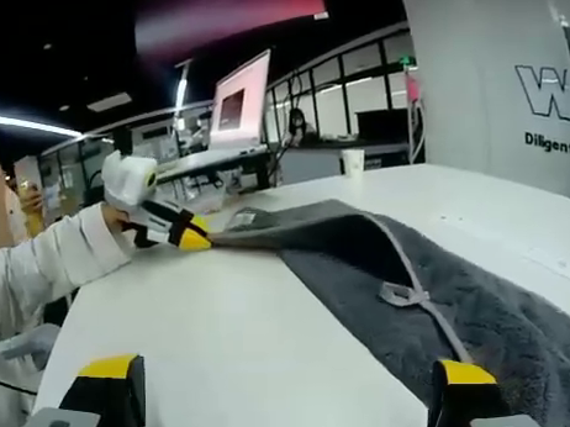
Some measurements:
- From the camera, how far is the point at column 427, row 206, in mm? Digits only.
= 469
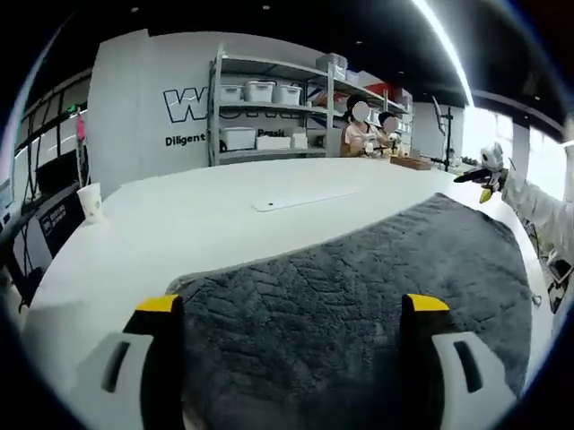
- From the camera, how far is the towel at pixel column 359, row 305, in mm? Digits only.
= 144
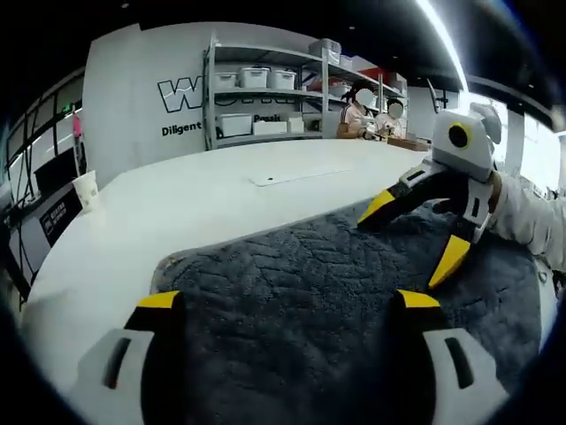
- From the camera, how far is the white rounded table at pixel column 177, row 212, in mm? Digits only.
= 231
